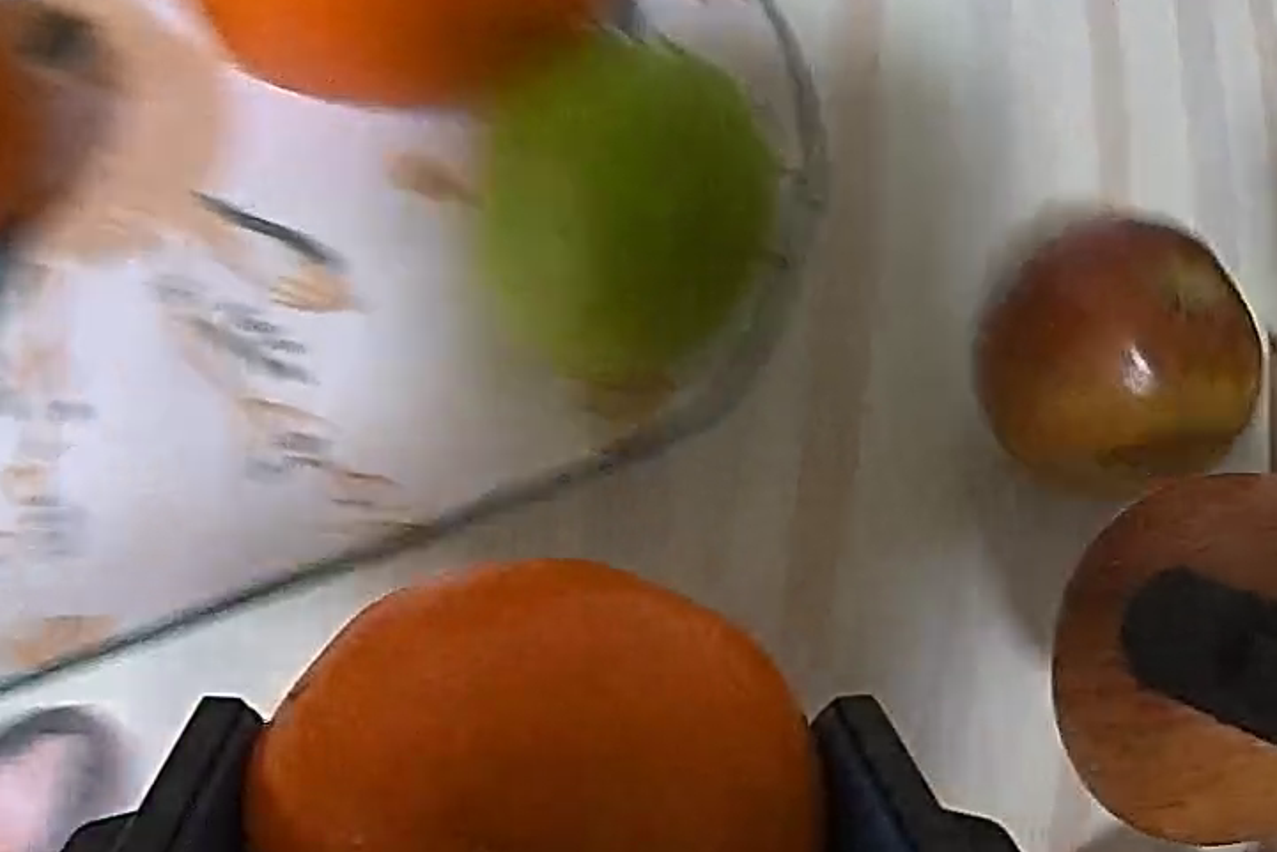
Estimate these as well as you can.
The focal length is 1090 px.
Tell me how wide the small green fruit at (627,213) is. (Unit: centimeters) 5.0 cm
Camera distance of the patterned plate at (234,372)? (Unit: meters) 0.205 m
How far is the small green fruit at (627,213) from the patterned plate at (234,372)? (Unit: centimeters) 8.4 cm
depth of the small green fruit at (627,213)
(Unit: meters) 0.171 m
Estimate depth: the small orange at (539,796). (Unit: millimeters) 91 mm
